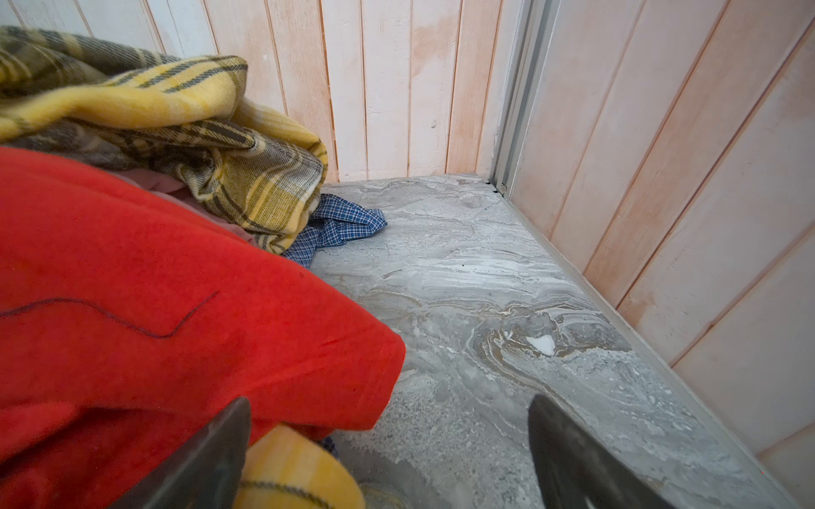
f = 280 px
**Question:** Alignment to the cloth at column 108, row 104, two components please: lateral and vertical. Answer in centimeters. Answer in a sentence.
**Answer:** 11.2 centimetres to the left and 8.5 centimetres up should do it.

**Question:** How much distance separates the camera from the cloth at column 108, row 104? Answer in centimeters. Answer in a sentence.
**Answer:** It's roughly 11.7 centimetres from the lens.

